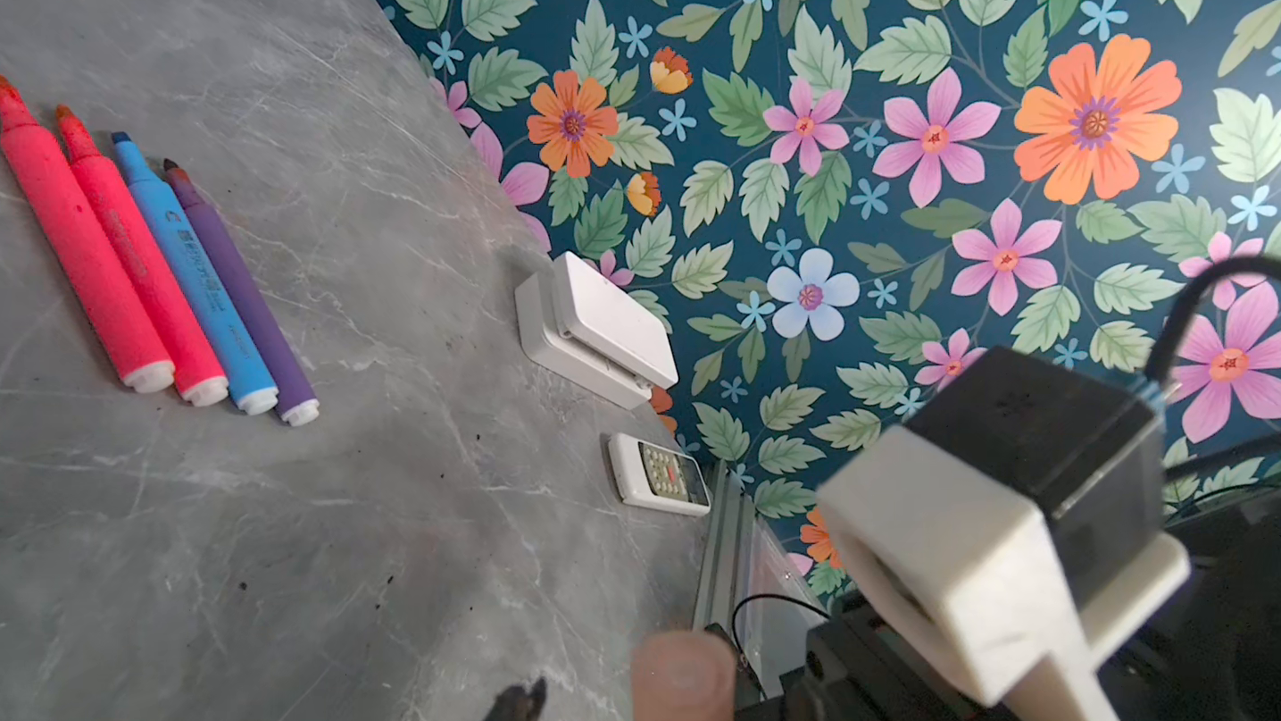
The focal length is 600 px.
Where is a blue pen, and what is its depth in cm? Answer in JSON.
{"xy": [156, 199], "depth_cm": 24.3}
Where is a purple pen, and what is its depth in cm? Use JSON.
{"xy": [299, 407], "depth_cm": 25.6}
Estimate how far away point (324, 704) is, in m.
0.224
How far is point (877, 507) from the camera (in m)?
0.101
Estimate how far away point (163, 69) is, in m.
0.292
